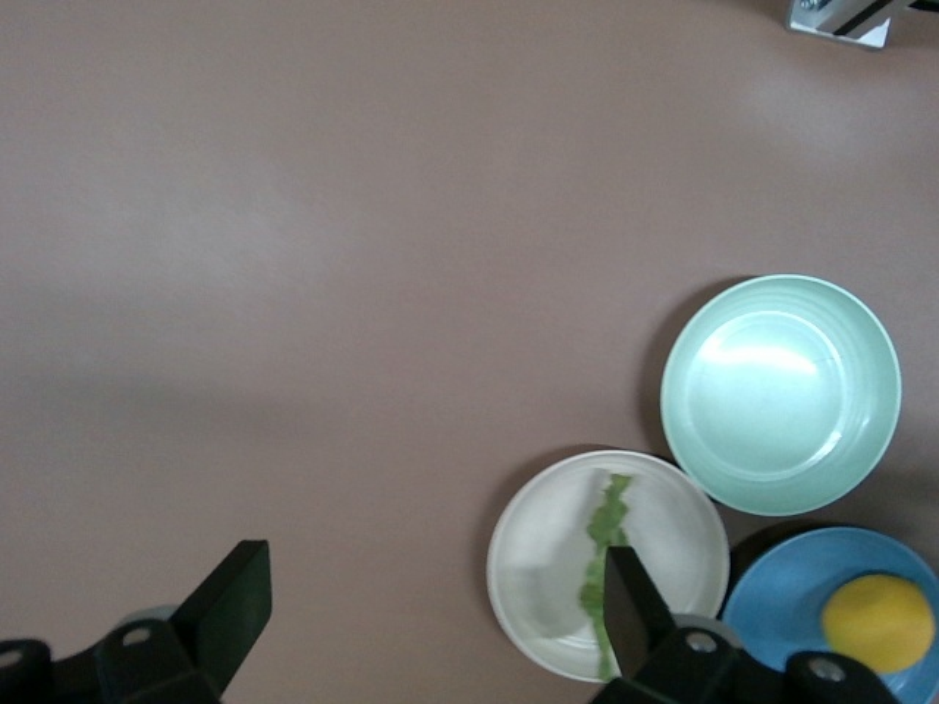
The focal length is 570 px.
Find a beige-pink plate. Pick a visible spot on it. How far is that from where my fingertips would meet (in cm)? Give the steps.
Where the fingertips would meet: pixel (438, 573), depth ≈ 16.4 cm
Beige-pink plate: pixel (534, 574), depth ≈ 47.6 cm
Ahead = object depth − fingertip depth = 47.6 − 16.4 = 31.2 cm
Right of the fingertips ≈ 6.1 cm
Down from the fingertips ≈ 11.9 cm
Distance = √(ahead² + right² + down²) = √(31.2² + 6.1² + 11.9²) = 33.9 cm
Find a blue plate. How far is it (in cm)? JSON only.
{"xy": [778, 587], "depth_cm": 47.7}
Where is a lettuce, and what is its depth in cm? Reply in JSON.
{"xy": [602, 531], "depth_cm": 47.7}
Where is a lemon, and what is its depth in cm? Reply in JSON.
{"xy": [879, 621], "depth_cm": 43.8}
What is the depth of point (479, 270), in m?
0.467
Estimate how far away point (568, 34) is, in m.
0.454
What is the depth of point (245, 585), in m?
0.136
